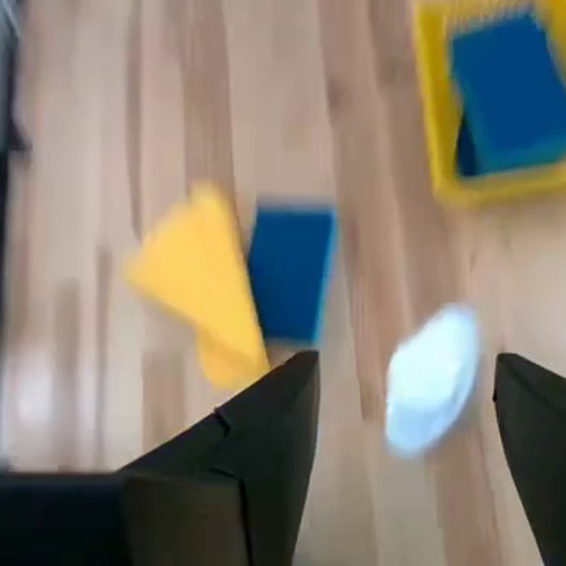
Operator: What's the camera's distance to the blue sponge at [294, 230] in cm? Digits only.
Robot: 39.5
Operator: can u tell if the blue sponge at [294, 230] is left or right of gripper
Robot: left
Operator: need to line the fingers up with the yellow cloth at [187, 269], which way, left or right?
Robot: left
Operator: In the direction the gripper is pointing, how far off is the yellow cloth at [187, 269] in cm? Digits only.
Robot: 28.2
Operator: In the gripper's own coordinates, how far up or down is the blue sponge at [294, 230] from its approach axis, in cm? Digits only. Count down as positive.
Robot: 4.3
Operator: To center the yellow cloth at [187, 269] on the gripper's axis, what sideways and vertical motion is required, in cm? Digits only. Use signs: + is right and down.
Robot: [-14.4, 7.3]
